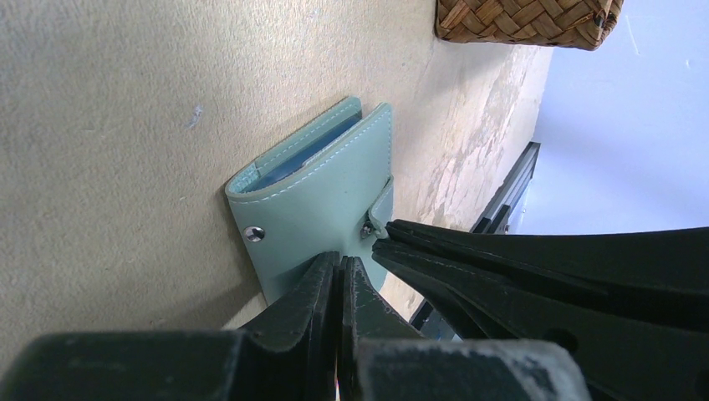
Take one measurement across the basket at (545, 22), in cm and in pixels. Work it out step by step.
True span ≈ 8.4 cm
Edge pixels: (436, 25), (614, 25)
Apparent span = 614 − 436 = 178 px
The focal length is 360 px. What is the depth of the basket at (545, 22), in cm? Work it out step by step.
Distance from the camera = focal length × true span / apparent span = 360 × 8.4 / 178 = 17.0 cm
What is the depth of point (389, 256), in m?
0.15
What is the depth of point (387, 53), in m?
0.17
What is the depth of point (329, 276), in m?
0.11
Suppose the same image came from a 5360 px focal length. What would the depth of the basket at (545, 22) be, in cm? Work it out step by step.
Distance from the camera = focal length × true span / apparent span = 5360 × 8.4 / 178 = 252.9 cm
